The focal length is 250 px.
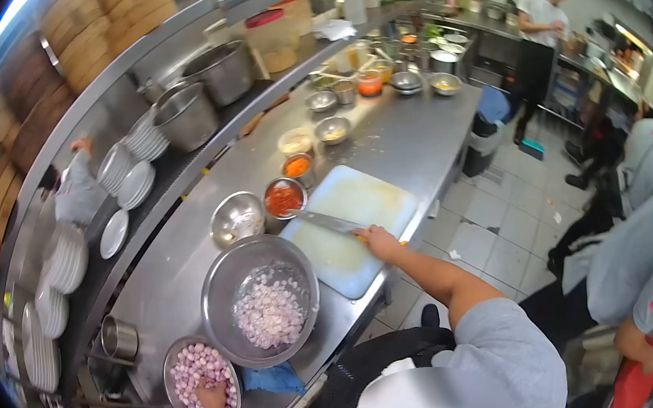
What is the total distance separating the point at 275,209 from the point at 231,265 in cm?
26.1

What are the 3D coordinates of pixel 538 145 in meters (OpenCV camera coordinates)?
(1.816, -0.506, 1.505)

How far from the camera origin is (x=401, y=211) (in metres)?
0.742

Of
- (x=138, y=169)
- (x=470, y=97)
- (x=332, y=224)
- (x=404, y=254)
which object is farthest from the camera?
(x=470, y=97)

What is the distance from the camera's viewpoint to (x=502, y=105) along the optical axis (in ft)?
4.038

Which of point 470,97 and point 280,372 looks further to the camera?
point 470,97

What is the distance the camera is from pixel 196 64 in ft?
1.523

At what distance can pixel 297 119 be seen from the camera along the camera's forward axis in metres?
1.219

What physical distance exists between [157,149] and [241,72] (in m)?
0.259

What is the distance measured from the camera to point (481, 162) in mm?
1613

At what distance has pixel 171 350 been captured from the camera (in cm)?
57.6

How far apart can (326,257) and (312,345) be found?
277mm

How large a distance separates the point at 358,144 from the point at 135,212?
825 millimetres

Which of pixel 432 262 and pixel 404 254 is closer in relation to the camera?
pixel 432 262

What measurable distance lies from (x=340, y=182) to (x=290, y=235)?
242 millimetres

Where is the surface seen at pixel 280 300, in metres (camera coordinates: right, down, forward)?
(-0.142, 0.289, 0.702)

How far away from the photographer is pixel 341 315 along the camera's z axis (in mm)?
654

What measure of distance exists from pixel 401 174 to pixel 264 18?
0.679 meters

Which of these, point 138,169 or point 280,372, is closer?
point 138,169

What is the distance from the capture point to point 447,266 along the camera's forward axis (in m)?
0.429

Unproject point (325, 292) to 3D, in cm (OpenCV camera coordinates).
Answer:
(-0.4, 26.2, 70.5)

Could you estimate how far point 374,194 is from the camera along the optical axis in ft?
2.560

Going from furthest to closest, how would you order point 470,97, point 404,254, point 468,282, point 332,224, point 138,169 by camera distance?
1. point 470,97
2. point 332,224
3. point 404,254
4. point 138,169
5. point 468,282
